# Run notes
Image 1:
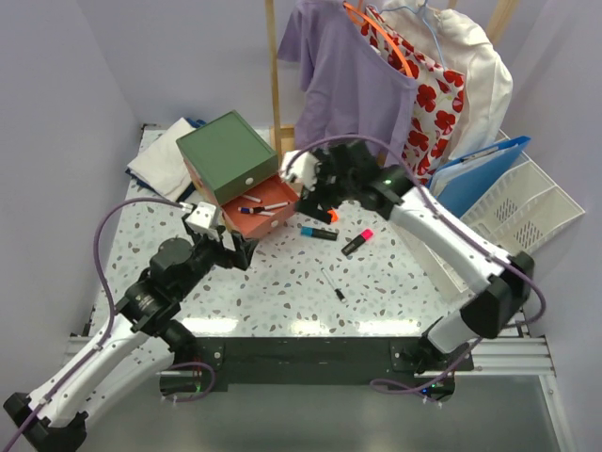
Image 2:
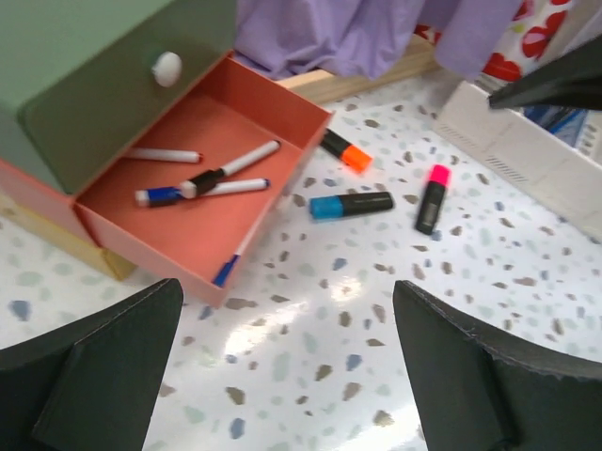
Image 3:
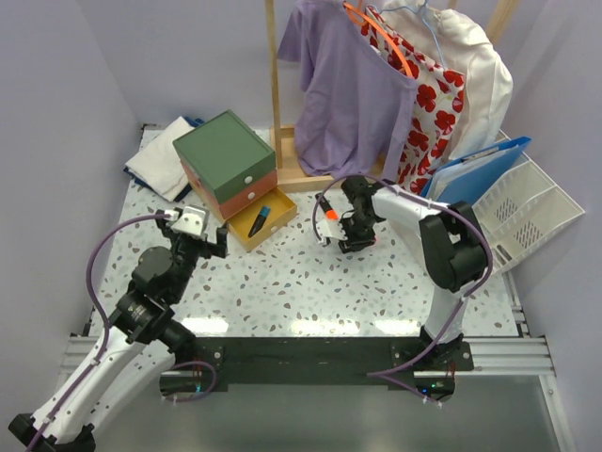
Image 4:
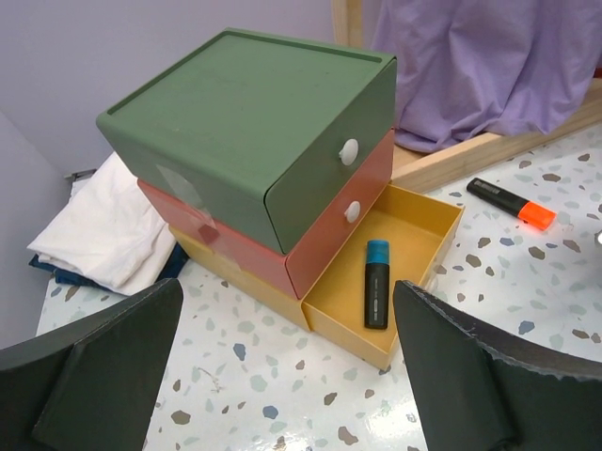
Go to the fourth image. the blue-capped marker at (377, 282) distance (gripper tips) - 27 centimetres.
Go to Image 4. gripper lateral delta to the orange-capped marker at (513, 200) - 26 centimetres right.
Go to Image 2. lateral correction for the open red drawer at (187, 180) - Left.
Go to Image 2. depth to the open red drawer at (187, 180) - 30 centimetres.
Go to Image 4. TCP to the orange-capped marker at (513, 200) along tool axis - 24 centimetres.
